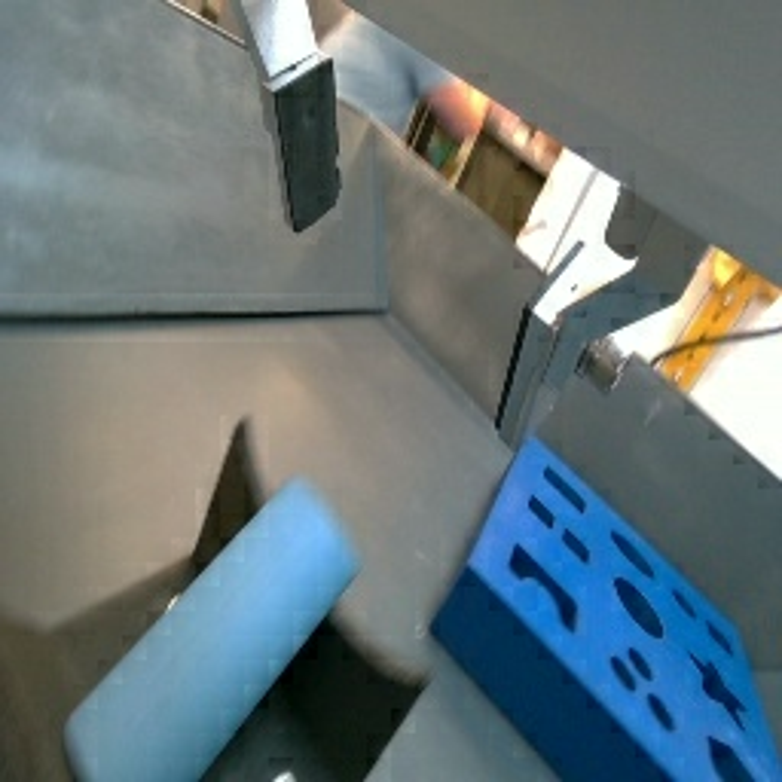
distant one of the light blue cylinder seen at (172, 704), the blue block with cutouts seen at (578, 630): blue block with cutouts
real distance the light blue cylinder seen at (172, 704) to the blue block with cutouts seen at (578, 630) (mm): 246
